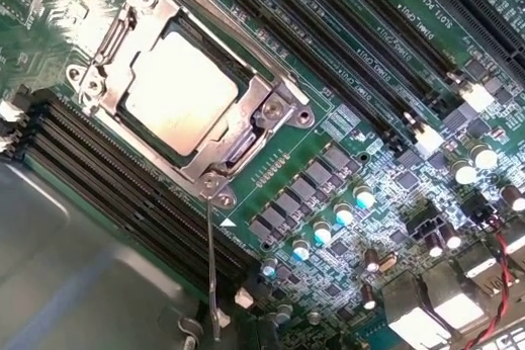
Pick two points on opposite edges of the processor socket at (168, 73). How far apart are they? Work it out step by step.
True size ≈ 8.5 cm
Edge pixels: (113, 23), (257, 153)
Size in the image = sqrt((257 - 113)^2 + (153 - 23)^2) = 194 px
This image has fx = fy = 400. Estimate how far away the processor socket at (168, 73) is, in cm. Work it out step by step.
Depth = focal length * true size / size in the image = 400 * 8.5 / 194 = 17.5 cm
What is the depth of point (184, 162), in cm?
19.6
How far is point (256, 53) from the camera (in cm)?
16.7
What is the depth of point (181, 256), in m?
0.23
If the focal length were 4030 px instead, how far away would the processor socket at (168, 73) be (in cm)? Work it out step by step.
Depth = focal length * true size / size in the image = 4030 * 8.5 / 194 = 176.6 cm
